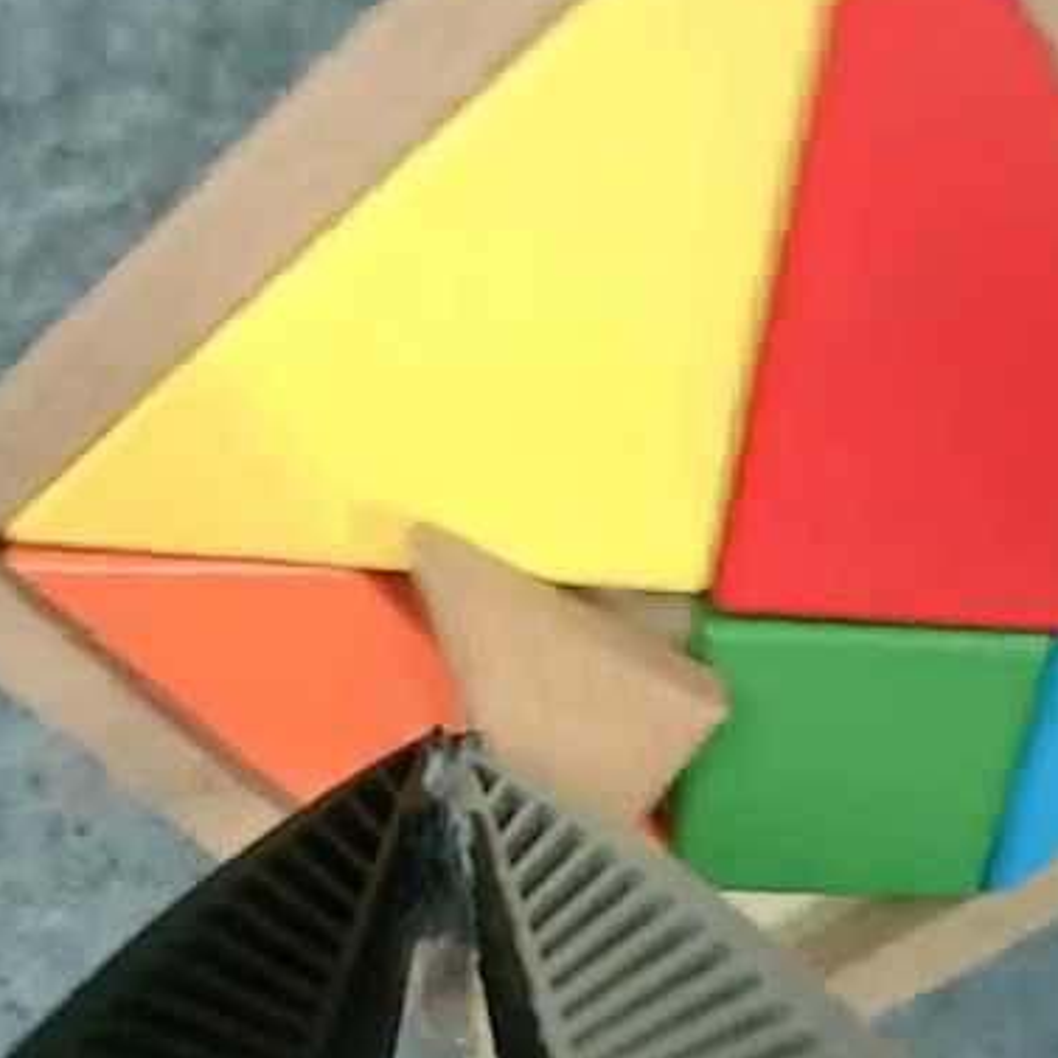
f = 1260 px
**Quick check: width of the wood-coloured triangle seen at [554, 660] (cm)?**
1.8

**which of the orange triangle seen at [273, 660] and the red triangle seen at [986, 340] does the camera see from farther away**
orange triangle

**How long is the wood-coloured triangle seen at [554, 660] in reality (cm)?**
3.0

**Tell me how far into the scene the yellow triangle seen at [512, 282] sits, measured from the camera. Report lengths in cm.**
11.0

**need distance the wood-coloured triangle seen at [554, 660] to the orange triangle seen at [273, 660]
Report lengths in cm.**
3.0

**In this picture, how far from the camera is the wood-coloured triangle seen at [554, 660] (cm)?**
12.4

